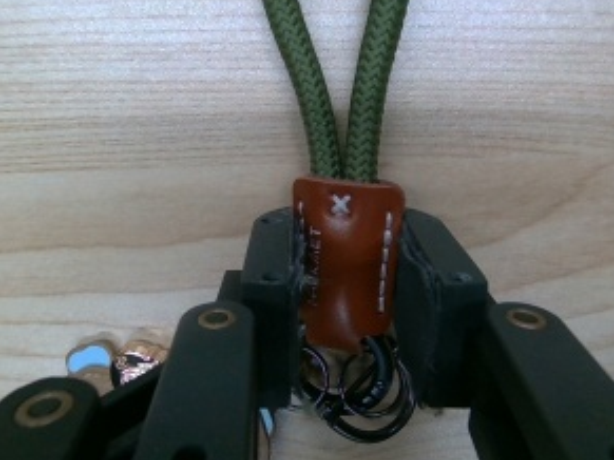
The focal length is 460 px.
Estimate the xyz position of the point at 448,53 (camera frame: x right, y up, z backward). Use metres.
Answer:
(0.031, 0.038, -0.098)

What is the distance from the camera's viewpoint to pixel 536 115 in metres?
0.101

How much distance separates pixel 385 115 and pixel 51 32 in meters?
0.076

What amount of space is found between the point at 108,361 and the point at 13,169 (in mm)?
52

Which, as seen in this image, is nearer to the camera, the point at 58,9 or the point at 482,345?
the point at 482,345

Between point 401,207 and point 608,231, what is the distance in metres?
0.059

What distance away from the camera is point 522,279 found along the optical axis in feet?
0.361

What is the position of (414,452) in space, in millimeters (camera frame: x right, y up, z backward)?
(29, -59, -123)

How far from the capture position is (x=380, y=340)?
8.6 cm

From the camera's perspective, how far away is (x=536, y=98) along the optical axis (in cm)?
10.0

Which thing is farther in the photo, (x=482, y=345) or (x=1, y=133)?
(x=1, y=133)

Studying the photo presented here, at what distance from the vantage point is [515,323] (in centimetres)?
6.9

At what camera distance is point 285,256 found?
0.253ft

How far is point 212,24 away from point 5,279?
8.1 centimetres

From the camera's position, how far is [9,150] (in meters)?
0.107

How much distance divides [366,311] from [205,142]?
5.3 cm

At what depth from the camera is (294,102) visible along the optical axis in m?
0.101

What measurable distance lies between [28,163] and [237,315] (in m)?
0.072

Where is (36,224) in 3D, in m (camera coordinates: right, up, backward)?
(-0.066, 0.001, -0.111)

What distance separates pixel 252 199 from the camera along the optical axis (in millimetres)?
107
